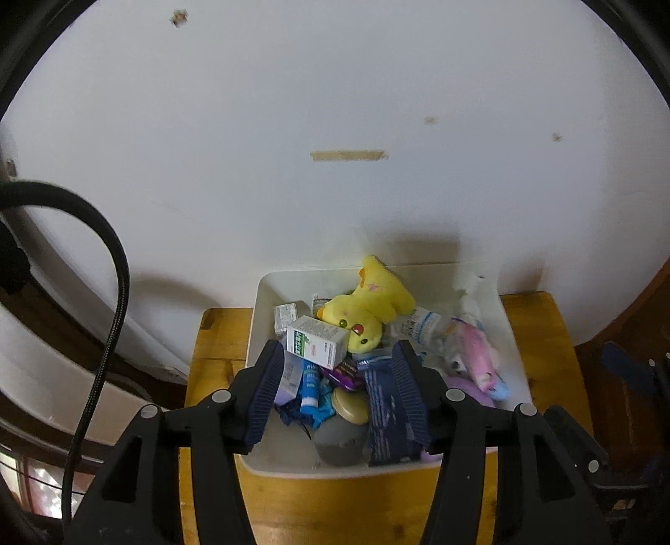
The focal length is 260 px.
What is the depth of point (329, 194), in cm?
24.0
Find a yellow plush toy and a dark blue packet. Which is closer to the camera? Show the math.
Yellow plush toy: at (380, 297), depth ≈ 28.4 cm
Dark blue packet: at (392, 443), depth ≈ 20.4 cm
Depths: 20.4 < 28.4
Answer: dark blue packet
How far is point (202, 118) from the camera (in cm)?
16.4
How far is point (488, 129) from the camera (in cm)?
18.3
